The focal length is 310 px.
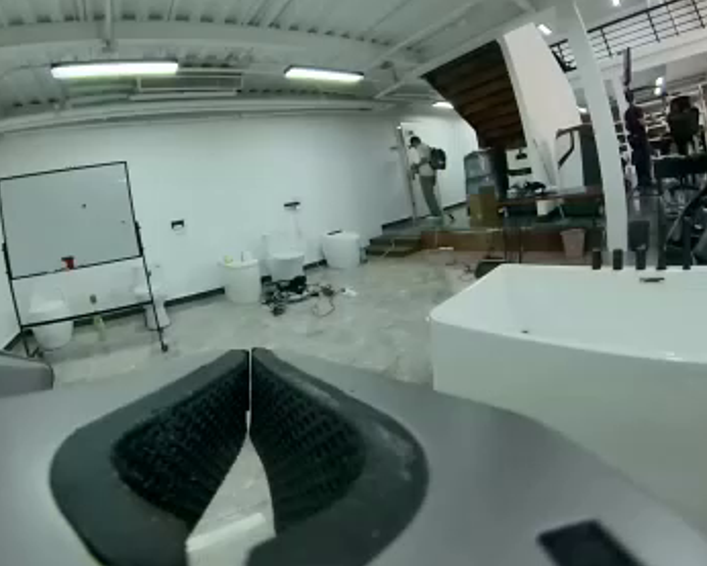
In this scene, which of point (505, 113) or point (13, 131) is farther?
point (505, 113)

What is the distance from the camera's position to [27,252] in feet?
5.45

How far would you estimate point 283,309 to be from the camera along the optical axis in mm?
3243

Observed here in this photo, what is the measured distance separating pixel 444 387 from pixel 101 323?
3.40 meters

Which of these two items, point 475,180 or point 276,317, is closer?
point 276,317

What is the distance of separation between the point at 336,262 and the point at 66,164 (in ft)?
13.18

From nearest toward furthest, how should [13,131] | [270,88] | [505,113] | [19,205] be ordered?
1. [19,205]
2. [13,131]
3. [270,88]
4. [505,113]

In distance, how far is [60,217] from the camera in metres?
1.80

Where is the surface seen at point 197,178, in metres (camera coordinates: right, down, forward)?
(-2.011, -1.319, 3.519)

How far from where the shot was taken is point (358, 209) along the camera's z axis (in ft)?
18.06

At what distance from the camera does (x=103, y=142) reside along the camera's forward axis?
262.3 centimetres

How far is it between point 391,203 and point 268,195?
2686 mm

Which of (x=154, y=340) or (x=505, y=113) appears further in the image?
(x=505, y=113)

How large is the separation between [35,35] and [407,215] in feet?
21.24

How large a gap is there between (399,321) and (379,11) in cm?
312.3

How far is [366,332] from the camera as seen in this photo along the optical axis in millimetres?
2586

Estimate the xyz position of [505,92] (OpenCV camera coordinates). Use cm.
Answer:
(271.0, -287.8, 453.3)

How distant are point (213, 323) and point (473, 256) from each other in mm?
3357

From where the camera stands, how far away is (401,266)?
4.43 meters

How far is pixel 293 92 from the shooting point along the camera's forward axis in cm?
425.6

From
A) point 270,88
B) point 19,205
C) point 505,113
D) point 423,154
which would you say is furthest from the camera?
point 423,154

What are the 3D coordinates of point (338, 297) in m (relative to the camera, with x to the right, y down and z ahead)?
(-0.162, 0.158, 3.502)

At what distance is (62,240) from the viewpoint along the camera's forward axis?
1.84m
